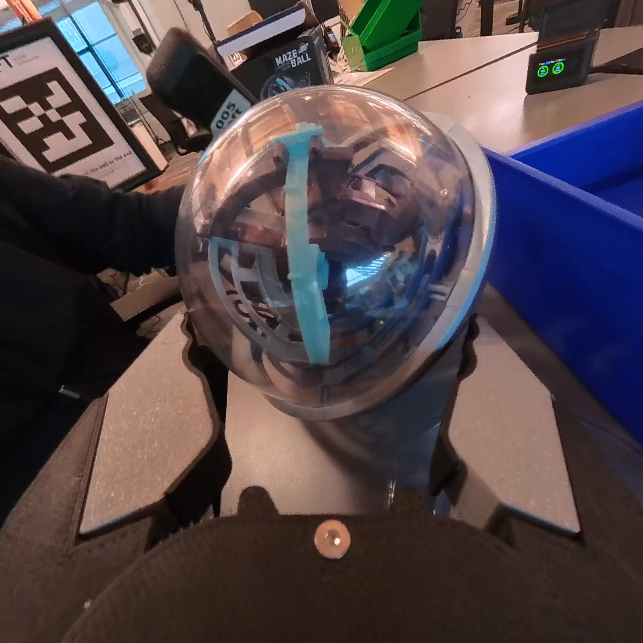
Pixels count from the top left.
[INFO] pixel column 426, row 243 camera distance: 10 centimetres
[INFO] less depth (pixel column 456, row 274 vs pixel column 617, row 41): pixel column 456, row 274
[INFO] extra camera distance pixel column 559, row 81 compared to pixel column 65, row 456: 37 centimetres
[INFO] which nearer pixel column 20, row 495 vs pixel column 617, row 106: pixel column 20, row 495
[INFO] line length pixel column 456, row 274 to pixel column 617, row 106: 46 centimetres
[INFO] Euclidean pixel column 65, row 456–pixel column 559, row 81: 66 centimetres
